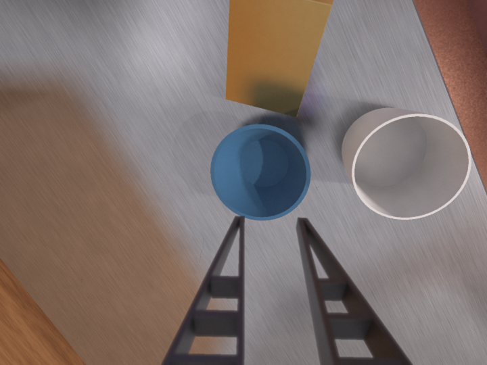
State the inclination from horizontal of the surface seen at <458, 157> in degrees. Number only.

90

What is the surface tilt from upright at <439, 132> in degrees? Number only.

1

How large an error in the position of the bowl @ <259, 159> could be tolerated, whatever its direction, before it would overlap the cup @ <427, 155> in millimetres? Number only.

29

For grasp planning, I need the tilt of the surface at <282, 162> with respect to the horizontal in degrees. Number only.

0

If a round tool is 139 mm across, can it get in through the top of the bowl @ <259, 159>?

No.

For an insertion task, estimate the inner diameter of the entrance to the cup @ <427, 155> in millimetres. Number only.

75

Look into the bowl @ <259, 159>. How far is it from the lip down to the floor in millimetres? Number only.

37

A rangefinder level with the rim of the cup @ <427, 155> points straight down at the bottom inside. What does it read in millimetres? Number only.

67

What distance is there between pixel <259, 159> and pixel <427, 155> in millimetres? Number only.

152

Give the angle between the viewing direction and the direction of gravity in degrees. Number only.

21

